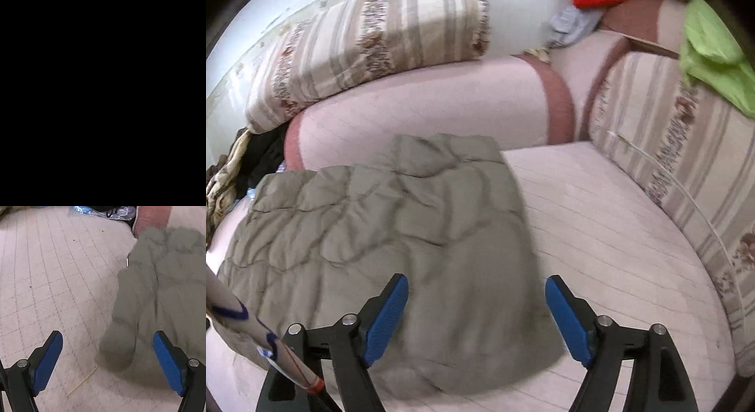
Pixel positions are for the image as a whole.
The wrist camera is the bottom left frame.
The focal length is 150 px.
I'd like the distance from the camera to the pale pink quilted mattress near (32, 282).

approx. 10.5 inches

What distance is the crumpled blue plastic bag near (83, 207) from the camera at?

approx. 17.3 inches

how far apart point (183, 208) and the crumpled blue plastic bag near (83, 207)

approx. 14.2 inches

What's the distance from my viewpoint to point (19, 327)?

approx. 8.3 inches

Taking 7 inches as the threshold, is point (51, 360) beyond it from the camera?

no

